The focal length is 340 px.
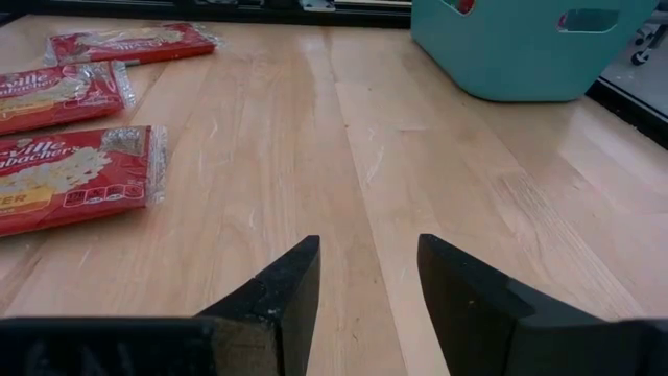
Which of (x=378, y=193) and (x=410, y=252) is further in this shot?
(x=378, y=193)

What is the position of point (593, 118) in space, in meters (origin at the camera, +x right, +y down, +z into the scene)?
(0.272, -0.075, 0.353)

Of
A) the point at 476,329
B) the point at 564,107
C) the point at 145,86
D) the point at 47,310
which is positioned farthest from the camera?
the point at 564,107

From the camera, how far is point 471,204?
240 mm

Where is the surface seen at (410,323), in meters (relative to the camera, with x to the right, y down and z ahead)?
(0.038, 0.067, 0.170)

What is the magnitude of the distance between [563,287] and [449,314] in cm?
15.2

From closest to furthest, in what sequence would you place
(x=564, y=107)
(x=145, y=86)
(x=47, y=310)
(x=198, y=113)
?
(x=47, y=310), (x=198, y=113), (x=145, y=86), (x=564, y=107)

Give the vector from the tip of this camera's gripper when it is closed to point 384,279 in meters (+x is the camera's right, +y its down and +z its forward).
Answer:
(0.017, 0.032, 0.079)

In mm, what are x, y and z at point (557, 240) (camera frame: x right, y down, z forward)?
(146, 34, 219)

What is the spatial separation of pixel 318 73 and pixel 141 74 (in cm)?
19.1

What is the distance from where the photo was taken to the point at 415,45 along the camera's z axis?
1.600 feet

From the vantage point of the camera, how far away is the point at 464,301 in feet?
0.244

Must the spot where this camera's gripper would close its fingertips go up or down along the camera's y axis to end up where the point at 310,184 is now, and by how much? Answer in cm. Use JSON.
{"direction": "up", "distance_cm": 2.2}

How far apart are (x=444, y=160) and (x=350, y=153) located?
0.078 meters

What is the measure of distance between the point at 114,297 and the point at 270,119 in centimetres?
18.9

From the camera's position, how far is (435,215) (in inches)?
9.01

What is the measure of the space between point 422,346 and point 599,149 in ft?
0.897

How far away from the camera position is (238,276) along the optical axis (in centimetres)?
18.3

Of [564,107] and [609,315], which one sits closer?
[609,315]

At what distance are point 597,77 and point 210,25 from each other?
0.496m

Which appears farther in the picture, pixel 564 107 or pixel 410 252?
pixel 564 107

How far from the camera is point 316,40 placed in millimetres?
475

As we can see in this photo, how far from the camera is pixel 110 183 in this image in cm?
20.6

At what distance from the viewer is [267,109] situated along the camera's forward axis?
321 mm

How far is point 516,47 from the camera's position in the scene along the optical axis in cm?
31.6

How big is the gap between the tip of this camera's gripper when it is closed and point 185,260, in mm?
125

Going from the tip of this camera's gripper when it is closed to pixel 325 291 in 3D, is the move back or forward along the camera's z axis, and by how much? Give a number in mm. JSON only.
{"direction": "forward", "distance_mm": 70}
